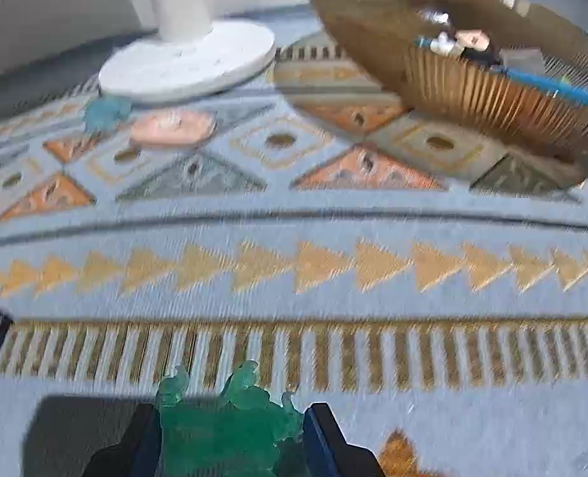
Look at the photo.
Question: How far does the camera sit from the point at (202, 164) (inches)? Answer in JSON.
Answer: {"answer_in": 8.9}

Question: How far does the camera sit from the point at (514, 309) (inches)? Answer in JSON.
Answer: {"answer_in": 6.2}

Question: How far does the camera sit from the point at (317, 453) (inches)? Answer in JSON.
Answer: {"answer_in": 3.6}

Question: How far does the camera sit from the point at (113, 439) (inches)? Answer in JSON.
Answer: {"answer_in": 4.8}

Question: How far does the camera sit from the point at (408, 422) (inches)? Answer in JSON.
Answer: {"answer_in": 5.0}

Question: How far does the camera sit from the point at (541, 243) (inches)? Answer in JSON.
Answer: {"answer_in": 7.2}

